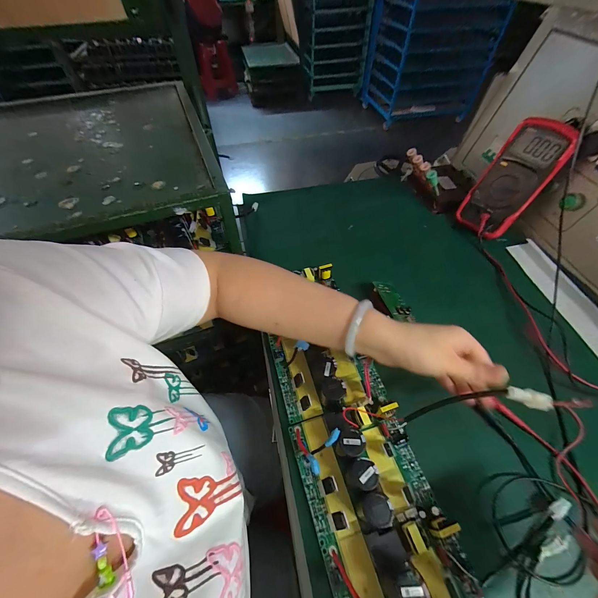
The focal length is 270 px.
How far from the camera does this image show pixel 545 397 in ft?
0.895

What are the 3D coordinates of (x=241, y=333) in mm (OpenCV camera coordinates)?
(-162, 98, 765)

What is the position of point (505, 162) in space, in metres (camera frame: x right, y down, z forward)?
(0.384, -0.254, 0.505)

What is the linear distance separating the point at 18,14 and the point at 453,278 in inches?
44.42

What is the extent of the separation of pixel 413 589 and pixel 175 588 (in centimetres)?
19.6

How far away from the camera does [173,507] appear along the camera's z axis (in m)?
0.220

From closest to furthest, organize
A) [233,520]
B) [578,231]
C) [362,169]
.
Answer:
1. [233,520]
2. [578,231]
3. [362,169]

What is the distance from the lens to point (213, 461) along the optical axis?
246 mm

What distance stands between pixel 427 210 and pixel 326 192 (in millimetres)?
234

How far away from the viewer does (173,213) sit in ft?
1.308

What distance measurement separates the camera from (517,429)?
0.347m

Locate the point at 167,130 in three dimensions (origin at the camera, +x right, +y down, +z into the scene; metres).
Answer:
(-0.261, -0.335, 0.540)

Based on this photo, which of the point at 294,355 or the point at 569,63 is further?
the point at 569,63

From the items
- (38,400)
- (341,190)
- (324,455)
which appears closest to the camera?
(38,400)

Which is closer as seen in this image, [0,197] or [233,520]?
[233,520]

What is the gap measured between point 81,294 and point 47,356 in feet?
0.149

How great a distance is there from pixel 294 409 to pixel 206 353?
0.478 meters

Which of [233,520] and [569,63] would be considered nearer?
[233,520]

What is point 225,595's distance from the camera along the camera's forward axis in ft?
0.666

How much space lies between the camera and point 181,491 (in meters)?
0.225

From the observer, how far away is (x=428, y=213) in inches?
24.12

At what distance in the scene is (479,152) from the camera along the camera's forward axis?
2.166 feet

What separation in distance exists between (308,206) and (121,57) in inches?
93.95
